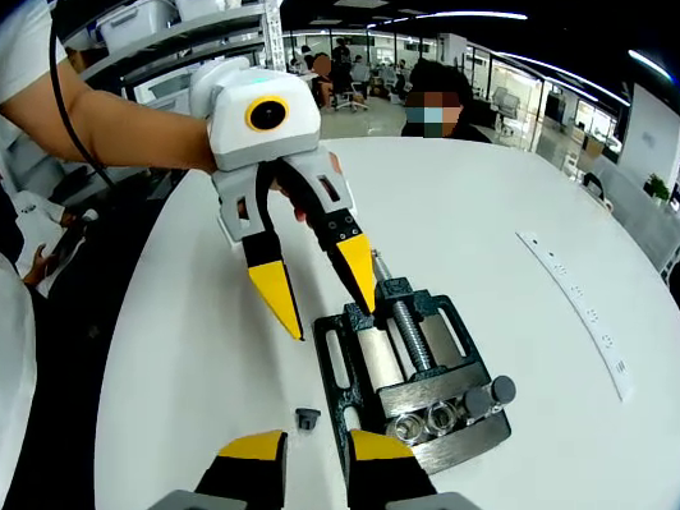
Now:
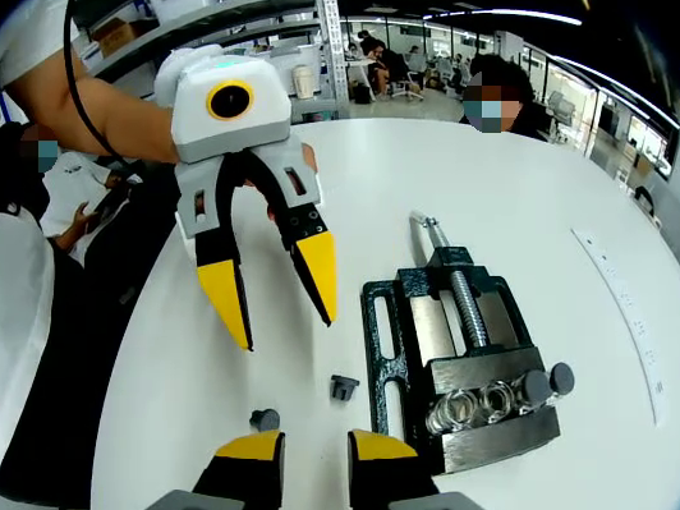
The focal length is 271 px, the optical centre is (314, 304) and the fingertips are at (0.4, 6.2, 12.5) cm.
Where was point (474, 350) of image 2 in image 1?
[419, 374]
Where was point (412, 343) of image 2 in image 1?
[362, 373]
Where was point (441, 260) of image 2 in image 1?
[383, 293]
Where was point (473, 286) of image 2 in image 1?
[416, 312]
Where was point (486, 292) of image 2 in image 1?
[429, 315]
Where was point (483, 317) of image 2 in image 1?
[427, 341]
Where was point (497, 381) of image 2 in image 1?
[440, 401]
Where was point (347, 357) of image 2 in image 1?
[307, 389]
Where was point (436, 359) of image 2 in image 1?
[384, 388]
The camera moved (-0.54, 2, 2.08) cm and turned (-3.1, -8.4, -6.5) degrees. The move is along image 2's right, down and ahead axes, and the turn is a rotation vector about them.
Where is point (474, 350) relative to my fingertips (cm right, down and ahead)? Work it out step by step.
Match in image 1: (419, 374)
Lens distortion: noticeable, but triangulation still works here
With the camera's turn undone = (419, 374) rotated by (3.1, 8.4, 6.5) degrees = (457, 377)
Shift in y = 377 - 350 = 27 px
Pixels from centre = 377 - 304 = 73 px
Depth = (focal length × move down - pixels from centre × move ahead) / shift = (271 × 2 - 73 × 2.08) / 27 = (542 - 151.84) / 27 = 390.16 / 27 = 14.5 cm
Right of the camera ≈ 9.9 cm
Down from the camera ≈ 2.9 cm
Offset = (right, down, depth) - fingertips = (9.9, 2.9, 14.5) - (0.4, 6.2, 12.5) = (9.5, -3.3, 2.0) cm
Between the fingers? no
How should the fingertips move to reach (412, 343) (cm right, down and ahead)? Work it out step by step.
Match in image 1: (362, 373)
Lens distortion: too large to triangulate
Depth ≈ 17.4 cm
Right of the camera ≈ 6.6 cm
Down from the camera ≈ 2.6 cm
Offset = (right, down, depth) - fingertips = (6.6, 2.6, 17.4) - (0.4, 6.2, 12.5) = (6.2, -3.6, 4.9) cm
Between the fingers? no
